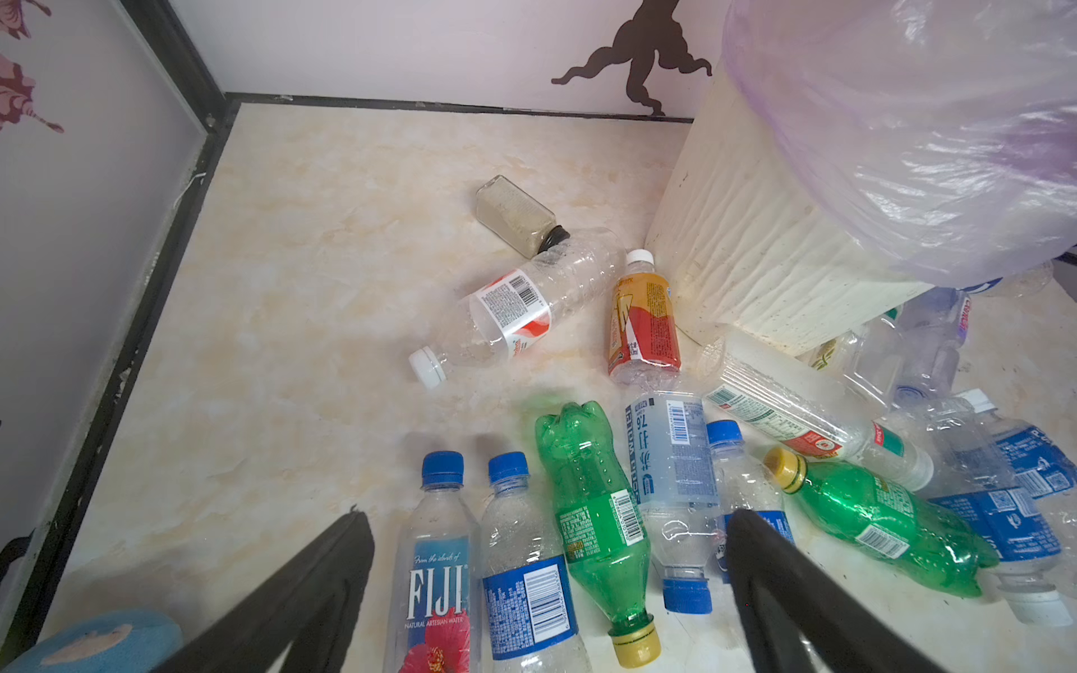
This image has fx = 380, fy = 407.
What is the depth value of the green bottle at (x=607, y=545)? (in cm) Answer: 24.8cm.
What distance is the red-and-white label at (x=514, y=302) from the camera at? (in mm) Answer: 319mm.
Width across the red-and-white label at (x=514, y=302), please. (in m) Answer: 0.045m.
